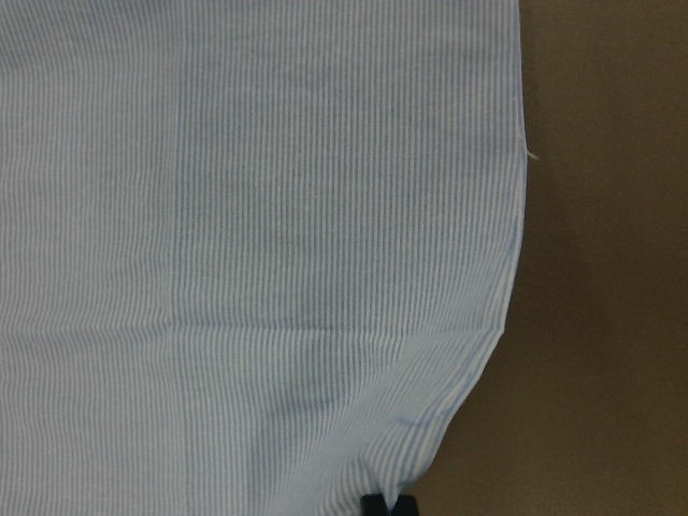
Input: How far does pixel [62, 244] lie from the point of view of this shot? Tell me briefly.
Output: 0.238 m or so.
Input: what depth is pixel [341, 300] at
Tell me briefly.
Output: It's 0.220 m away.
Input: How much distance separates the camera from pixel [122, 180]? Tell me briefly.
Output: Maybe 0.235 m.
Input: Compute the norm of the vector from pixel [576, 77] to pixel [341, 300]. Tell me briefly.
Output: 0.139 m
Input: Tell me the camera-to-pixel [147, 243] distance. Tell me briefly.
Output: I'd estimate 0.232 m.
